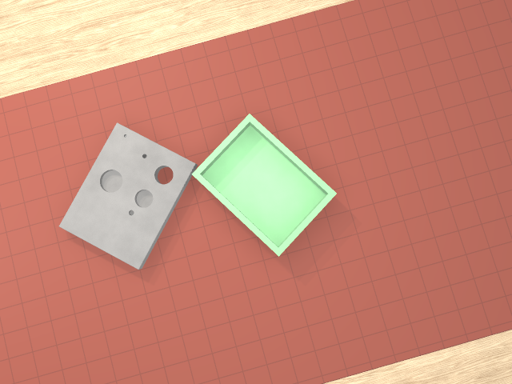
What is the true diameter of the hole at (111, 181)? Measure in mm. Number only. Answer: 32
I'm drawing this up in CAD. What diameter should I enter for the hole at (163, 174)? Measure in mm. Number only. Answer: 27
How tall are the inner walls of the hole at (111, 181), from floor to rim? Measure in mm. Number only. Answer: 6
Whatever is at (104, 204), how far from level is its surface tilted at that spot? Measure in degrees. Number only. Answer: 0
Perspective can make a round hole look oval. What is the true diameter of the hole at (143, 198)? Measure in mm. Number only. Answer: 26
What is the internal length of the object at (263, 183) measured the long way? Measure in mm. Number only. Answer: 147
